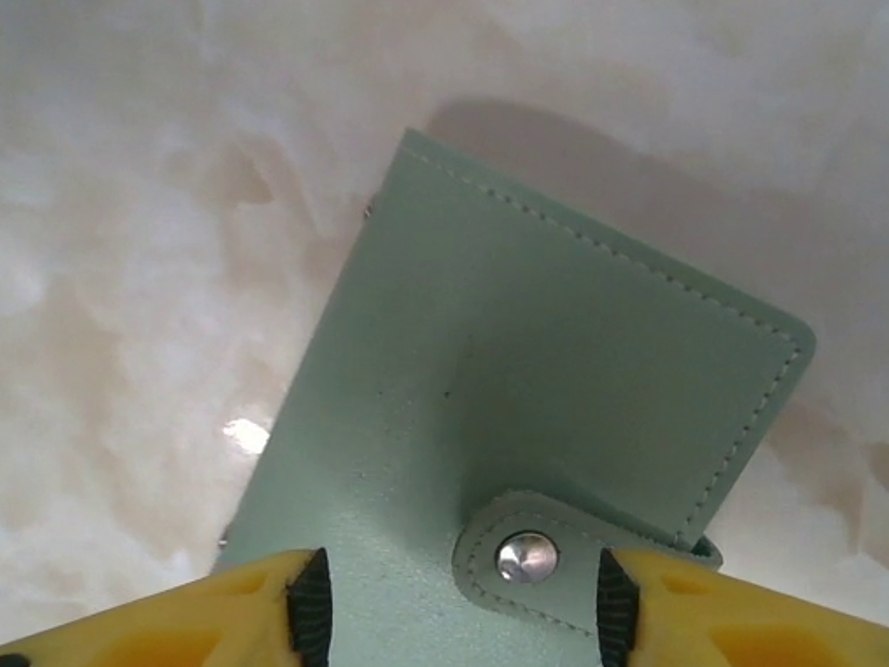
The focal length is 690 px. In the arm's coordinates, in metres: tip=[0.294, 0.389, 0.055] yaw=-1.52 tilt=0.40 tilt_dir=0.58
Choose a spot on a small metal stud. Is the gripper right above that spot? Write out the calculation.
Small metal stud: pixel (527, 552)
Going straight down, the gripper lands at: (487, 528)
Offset right in the image: about 0.006 m
Offset up in the image: about -0.003 m
Image right, in the arm's axes = (cos(yaw), sin(yaw)) = (cos(-1.52), sin(-1.52)) = (0.051, -0.999)
Image up, in the arm's axes = (-sin(yaw), cos(yaw)) = (0.999, 0.051)
Move = offset right * image right + offset up * image up = 0.006 * (0.051, -0.999) + (-0.003) * (0.999, 0.051) = (-0.003, -0.006) m
Goal = tip + move = (0.294, 0.389) + (-0.003, -0.006) = (0.291, 0.383) m
Distance to move = sqrt((-0.003)^2 + (-0.006)^2) = 0.007 m
Lined up (within 0.02 m)? 0.007 < 0.02, so yes
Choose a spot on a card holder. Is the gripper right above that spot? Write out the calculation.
Card holder: pixel (520, 366)
Going straight down, the gripper lands at: (487, 528)
Offset right in the image: about 0.004 m
Offset up in the image: about 0.026 m
Image right, in the arm's axes = (cos(yaw), sin(yaw)) = (cos(-1.52), sin(-1.52)) = (0.051, -0.999)
Image up, in the arm's axes = (-sin(yaw), cos(yaw)) = (0.999, 0.051)
Move = offset right * image right + offset up * image up = 0.004 * (0.051, -0.999) + 0.026 * (0.999, 0.051) = (0.026, -0.003) m
Goal = tip + move = (0.294, 0.389) + (0.026, -0.003) = (0.320, 0.386) m
Distance to move = sqrt(0.026^2 + (-0.003)^2) = 0.026 m
Lined up (within 0.02 m)? 0.026 >= 0.02, so no
